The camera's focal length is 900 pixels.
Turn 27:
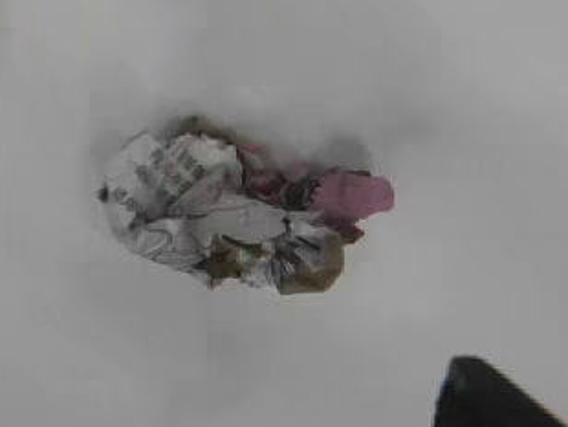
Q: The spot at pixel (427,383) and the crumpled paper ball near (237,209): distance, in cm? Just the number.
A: 7.1
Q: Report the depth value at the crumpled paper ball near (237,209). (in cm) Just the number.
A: 19.3
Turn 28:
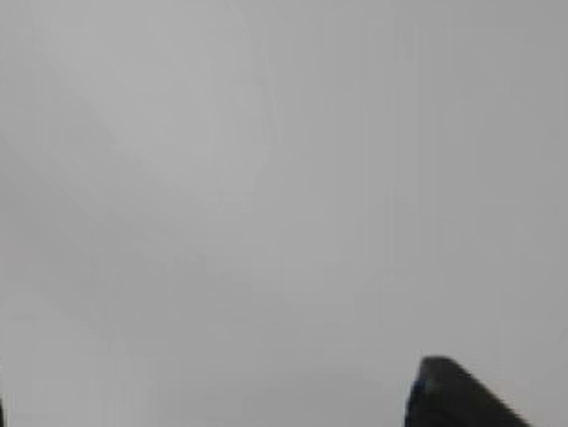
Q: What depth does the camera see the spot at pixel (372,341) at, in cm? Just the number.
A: 33.3
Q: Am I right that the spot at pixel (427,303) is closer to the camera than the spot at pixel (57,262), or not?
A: nope
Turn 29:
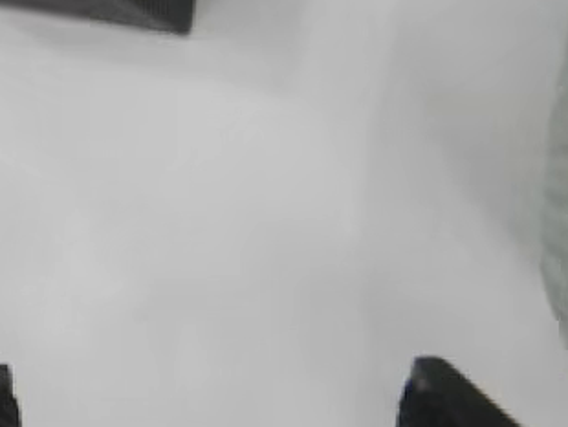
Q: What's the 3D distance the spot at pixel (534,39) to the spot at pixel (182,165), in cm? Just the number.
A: 11.0
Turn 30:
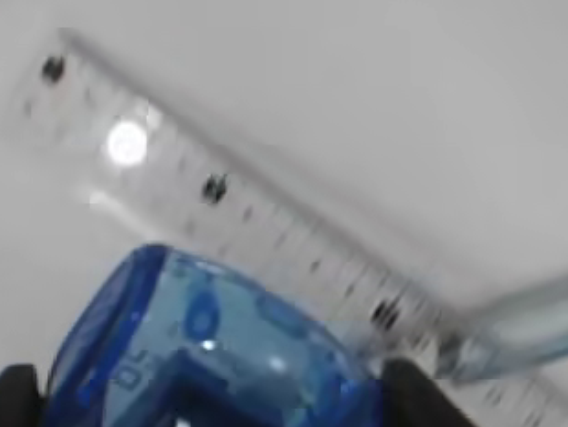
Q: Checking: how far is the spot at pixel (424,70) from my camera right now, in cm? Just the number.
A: 22.2
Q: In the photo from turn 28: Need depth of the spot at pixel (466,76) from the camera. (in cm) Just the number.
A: 34.3
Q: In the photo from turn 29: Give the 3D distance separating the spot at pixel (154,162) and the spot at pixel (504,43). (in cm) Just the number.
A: 11.0
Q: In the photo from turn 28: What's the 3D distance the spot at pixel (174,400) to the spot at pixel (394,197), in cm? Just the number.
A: 10.8
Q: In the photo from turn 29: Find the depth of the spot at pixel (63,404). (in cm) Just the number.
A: 28.4
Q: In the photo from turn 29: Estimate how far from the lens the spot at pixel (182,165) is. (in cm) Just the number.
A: 27.7
